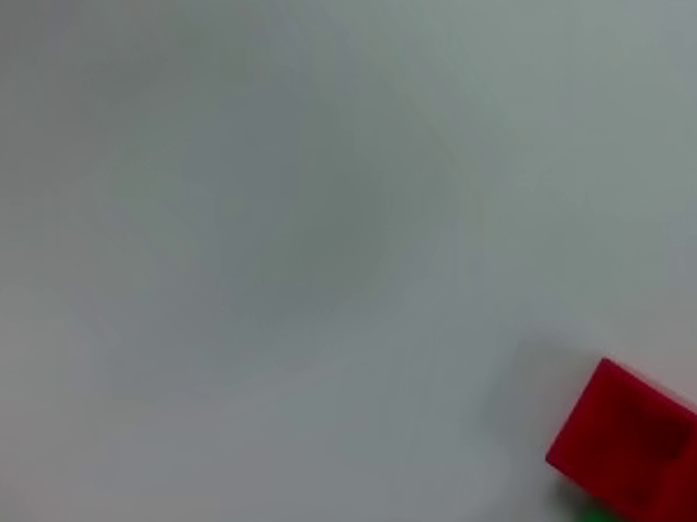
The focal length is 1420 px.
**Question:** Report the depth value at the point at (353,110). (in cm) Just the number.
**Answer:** 19.0

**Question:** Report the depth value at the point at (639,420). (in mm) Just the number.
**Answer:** 175

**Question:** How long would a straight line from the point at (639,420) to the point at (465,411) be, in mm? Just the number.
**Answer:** 24

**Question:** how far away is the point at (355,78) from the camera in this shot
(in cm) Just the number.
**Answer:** 18.9

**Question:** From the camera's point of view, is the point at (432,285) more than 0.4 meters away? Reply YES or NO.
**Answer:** NO.

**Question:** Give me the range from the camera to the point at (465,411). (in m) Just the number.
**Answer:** 0.189

